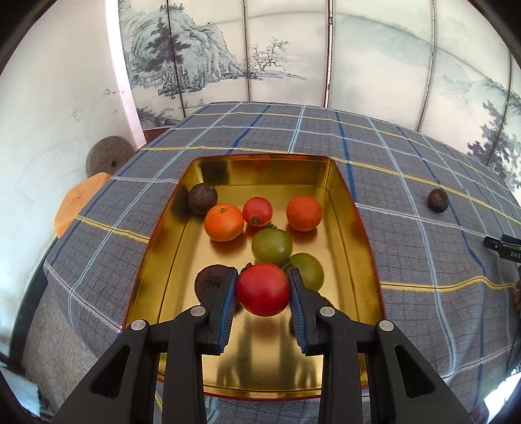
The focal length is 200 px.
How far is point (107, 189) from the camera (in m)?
0.294
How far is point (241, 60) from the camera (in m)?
0.875
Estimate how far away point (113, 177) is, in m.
0.319
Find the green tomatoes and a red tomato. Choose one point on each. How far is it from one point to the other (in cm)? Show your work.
Green tomatoes: at (272, 246), depth ≈ 16.8 cm
Red tomato: at (263, 289), depth ≈ 9.9 cm
Gap across the image ≈ 1.6 cm
Depth gap = 16.8 − 9.9 = 6.9 cm
Straight-line distance = √(gap across the image² + depth gap²) = √(1.6² + 6.9²) = 7.1 cm
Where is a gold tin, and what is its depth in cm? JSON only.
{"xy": [345, 194], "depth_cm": 19.1}
